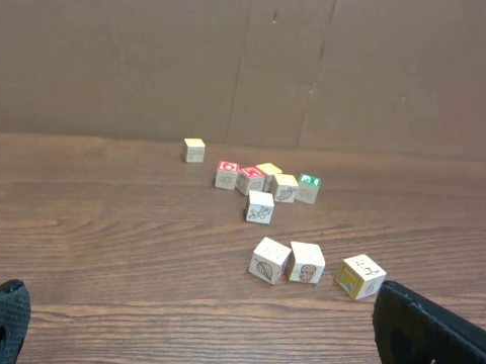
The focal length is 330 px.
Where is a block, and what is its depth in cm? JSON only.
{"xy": [268, 263], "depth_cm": 32.6}
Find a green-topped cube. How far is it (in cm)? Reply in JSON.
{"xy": [309, 181], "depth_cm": 47.3}
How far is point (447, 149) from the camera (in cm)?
70.8
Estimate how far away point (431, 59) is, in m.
0.603
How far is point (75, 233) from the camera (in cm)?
37.1
